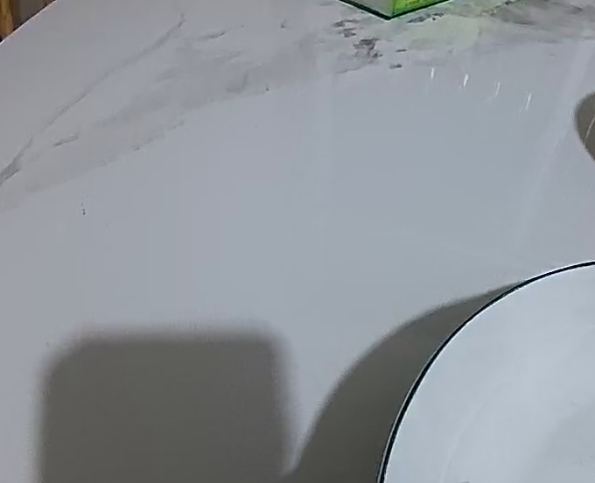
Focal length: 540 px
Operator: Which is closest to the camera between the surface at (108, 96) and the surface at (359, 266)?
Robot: Looks like the surface at (359, 266).
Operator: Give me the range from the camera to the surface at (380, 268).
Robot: About 20.5 centimetres from the camera.
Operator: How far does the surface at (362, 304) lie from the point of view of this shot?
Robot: Its depth is about 19.5 centimetres.
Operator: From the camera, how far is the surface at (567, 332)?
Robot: Its depth is about 13.3 centimetres.
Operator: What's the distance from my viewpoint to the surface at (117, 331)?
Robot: Looks like 20.2 centimetres.
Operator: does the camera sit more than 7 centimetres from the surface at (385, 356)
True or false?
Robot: true
